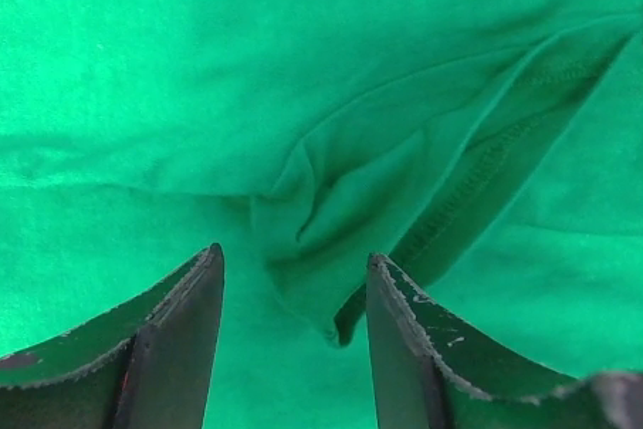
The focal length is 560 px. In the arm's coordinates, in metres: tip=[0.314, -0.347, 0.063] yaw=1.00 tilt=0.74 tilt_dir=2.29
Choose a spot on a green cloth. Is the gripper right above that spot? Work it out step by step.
Green cloth: pixel (307, 63)
Where the gripper would land: (276, 238)
Offset right in the picture: about 0.010 m
Offset up in the picture: about 0.054 m
Picture right, in the arm's axes = (cos(yaw), sin(yaw)) = (cos(1.00), sin(1.00)) = (0.540, 0.841)
Picture up, in the arm's axes = (-sin(yaw), cos(yaw)) = (-0.841, 0.540)
Move = offset right * picture right + offset up * picture up = 0.010 * (0.540, 0.841) + 0.054 * (-0.841, 0.540) = (-0.040, 0.038) m
New position = tip + move = (0.314, -0.347) + (-0.040, 0.038) = (0.274, -0.309) m
Length of the move = sqrt((-0.040)^2 + 0.038^2) = 0.055 m
Lined up (within 0.02 m)? 0.055 >= 0.02, so no
